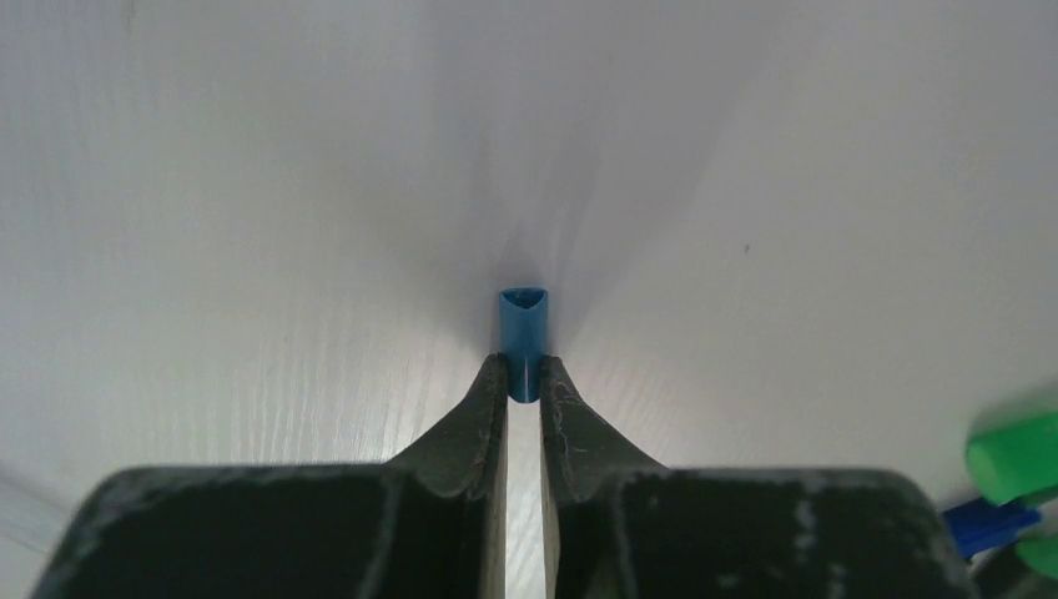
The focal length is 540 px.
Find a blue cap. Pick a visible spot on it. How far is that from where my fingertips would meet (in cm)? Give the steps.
Where the fingertips would meet: pixel (526, 365), depth ≈ 14.9 cm
Blue cap: pixel (523, 300), depth ≈ 14.1 cm
Forward = object depth − fingertip depth = 14.1 − 14.9 = -0.8 cm
Right of the fingertips ≈ -0.1 cm
Down from the fingertips ≈ -1.8 cm
Distance = √(forward² + right² + down²) = √((-0.8)² + (-0.1)² + (-1.8)²) = 2.0 cm
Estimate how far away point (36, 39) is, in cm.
10.5
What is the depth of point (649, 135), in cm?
12.4
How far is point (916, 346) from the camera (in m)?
0.16
